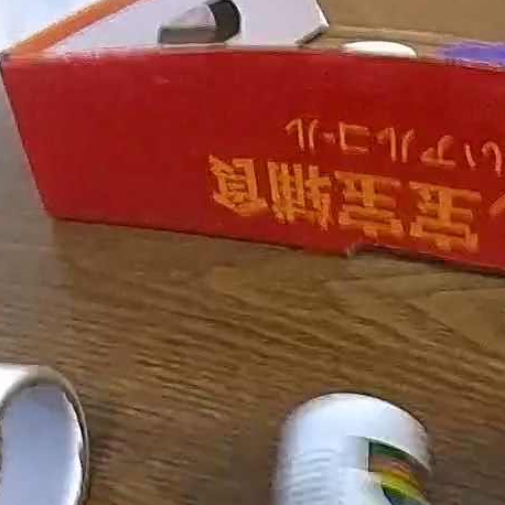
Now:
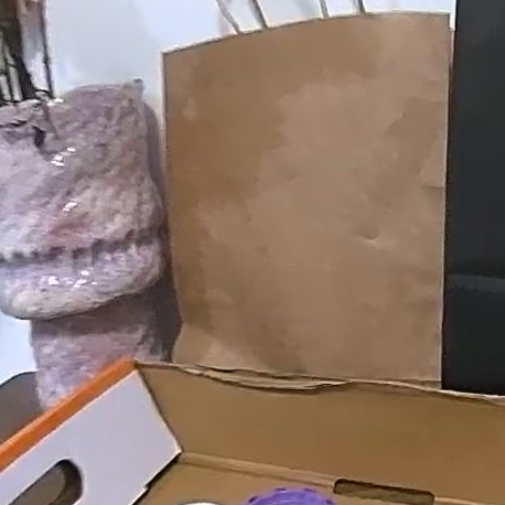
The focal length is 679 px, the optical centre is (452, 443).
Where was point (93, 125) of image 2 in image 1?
out of view
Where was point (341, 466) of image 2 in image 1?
[504, 33]
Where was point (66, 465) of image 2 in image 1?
[223, 4]
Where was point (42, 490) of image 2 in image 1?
[197, 22]
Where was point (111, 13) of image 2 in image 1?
out of view
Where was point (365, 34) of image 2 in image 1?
out of view
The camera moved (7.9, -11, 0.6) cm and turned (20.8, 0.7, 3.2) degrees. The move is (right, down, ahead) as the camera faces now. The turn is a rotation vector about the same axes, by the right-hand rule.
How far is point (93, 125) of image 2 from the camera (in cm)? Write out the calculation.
Match in image 1: out of view, so can't triangulate
Depth by eye ≈ 34.2 cm
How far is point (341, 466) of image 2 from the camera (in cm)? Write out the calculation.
Match in image 1: (504, 33)
Lens distortion: too large to triangulate
Depth by eye ≈ 37.8 cm
